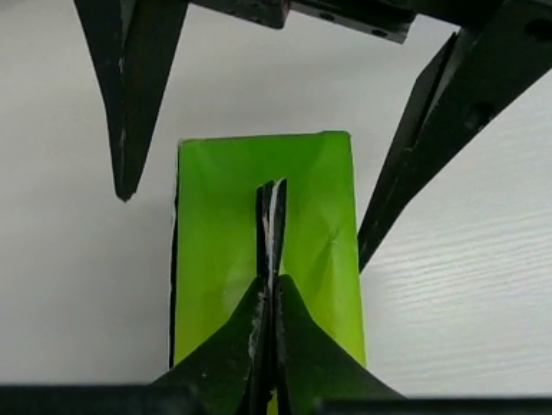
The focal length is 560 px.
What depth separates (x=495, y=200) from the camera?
1.150 ft

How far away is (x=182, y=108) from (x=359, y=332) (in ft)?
0.89

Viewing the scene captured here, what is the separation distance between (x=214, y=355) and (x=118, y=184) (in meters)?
0.13

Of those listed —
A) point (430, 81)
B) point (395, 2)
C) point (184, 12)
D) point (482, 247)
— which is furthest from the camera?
point (482, 247)

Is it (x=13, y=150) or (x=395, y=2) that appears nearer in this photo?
(x=395, y=2)

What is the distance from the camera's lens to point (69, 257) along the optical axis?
0.35 meters

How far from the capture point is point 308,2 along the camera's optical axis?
7.87 inches

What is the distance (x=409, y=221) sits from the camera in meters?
0.35

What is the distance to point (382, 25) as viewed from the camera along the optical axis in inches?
7.83

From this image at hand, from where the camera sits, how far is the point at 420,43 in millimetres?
395

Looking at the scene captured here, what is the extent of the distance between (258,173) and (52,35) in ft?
1.05

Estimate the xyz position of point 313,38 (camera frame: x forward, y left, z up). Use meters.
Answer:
(0.402, -0.026, 0.120)

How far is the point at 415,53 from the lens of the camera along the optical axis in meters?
0.39

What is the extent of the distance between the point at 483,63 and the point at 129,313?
26.3 centimetres

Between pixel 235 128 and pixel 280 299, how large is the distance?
267 mm

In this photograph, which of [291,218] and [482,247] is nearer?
[291,218]

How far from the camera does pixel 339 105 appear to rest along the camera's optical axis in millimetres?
381

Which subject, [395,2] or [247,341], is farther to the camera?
[395,2]

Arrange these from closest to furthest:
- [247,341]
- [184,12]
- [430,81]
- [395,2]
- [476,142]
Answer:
1. [247,341]
2. [395,2]
3. [430,81]
4. [184,12]
5. [476,142]

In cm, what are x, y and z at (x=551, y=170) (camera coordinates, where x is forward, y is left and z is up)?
(35.5, -17.4, 2.4)

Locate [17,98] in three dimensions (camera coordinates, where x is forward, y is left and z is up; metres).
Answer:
(0.399, 0.184, 0.077)

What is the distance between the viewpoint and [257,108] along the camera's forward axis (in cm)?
38.4

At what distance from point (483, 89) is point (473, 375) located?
0.708 ft
